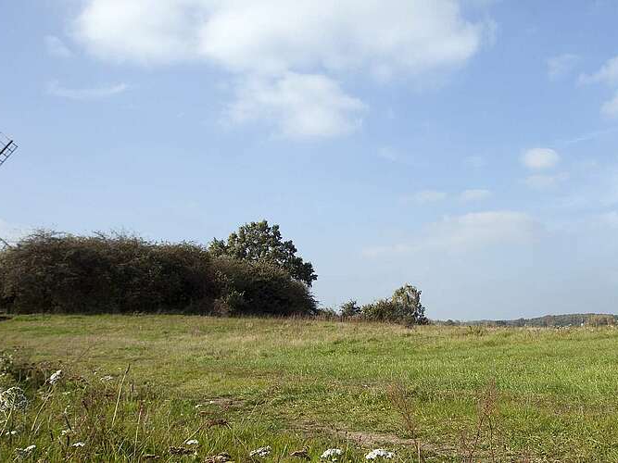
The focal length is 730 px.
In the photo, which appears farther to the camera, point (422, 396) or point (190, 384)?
point (190, 384)

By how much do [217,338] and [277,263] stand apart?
33.2 metres

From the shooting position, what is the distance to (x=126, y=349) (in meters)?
17.9

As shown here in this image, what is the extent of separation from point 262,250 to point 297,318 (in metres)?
28.9

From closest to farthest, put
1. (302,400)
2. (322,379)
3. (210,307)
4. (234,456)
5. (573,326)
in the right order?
(234,456) → (302,400) → (322,379) → (573,326) → (210,307)

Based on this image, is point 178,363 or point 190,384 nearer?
point 190,384

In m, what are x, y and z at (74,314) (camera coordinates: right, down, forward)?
(-10.32, 3.78, 36.16)

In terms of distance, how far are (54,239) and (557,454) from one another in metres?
38.0

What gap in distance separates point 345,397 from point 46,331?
2214 cm

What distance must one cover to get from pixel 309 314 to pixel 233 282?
4632 millimetres

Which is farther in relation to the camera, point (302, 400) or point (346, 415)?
point (302, 400)

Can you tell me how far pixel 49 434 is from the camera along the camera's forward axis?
4.33m

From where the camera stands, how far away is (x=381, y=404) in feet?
20.3

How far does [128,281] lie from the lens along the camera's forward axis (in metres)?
39.8

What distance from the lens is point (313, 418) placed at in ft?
19.2

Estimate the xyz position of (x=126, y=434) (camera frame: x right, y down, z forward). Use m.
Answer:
(-0.94, 1.09, 4.19)

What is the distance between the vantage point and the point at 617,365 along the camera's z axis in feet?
28.7

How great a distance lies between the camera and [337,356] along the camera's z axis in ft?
45.3

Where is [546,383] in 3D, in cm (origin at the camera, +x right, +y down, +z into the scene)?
(242, 157, 714)

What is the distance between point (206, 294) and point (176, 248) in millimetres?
2984

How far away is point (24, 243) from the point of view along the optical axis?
129ft

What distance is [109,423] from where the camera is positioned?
460cm

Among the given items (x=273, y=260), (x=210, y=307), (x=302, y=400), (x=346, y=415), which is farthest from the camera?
(x=273, y=260)
